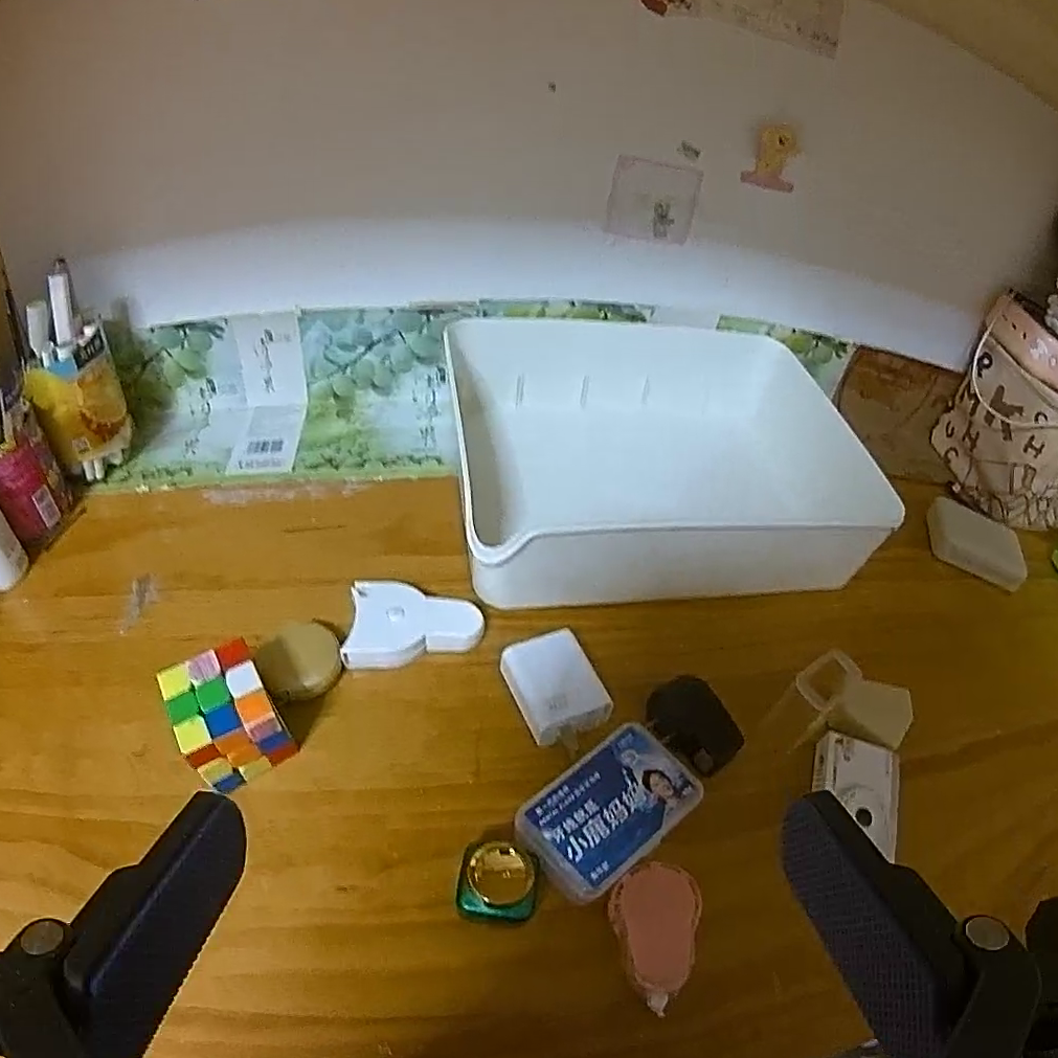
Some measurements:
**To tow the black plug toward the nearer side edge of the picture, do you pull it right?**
yes

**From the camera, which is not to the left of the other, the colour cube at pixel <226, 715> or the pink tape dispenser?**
the pink tape dispenser

